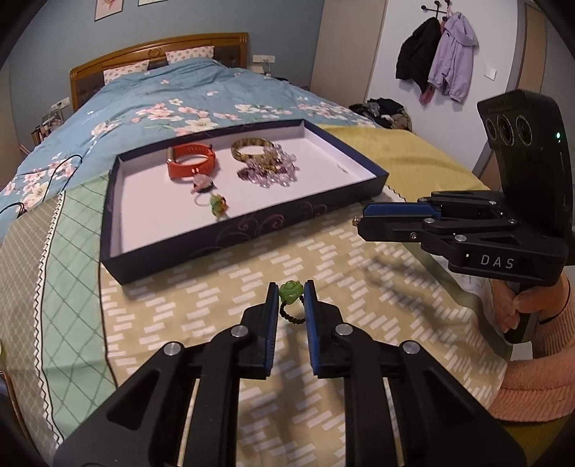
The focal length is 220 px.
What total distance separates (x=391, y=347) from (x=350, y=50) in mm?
2451

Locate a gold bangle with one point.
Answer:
[251, 148]

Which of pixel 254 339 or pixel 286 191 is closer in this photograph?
pixel 254 339

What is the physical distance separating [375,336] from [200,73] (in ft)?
6.04

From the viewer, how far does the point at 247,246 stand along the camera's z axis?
7.12 inches

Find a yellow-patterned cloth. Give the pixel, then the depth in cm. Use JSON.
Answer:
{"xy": [216, 294], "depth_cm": 14.7}

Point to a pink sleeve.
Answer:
(552,339)

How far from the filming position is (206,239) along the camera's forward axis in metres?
0.16

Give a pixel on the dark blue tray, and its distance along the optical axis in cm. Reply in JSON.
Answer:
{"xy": [230, 233], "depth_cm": 16.6}

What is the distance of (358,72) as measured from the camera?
1.65m

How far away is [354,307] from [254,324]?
0.09m

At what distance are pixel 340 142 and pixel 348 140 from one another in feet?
0.31

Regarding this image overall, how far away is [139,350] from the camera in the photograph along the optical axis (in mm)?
105

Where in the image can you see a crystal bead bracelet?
[269,172]

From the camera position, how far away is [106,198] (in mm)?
156

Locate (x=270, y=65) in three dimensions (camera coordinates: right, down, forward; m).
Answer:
(-0.219, -1.813, 1.908)

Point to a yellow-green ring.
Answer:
[217,203]

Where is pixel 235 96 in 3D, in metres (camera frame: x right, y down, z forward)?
(-0.256, -0.637, 0.886)

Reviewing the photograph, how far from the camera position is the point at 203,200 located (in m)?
0.21

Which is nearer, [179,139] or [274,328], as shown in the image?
[274,328]

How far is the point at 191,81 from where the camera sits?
3.794 feet

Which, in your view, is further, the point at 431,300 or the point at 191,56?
the point at 191,56

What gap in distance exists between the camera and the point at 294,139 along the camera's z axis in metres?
0.34
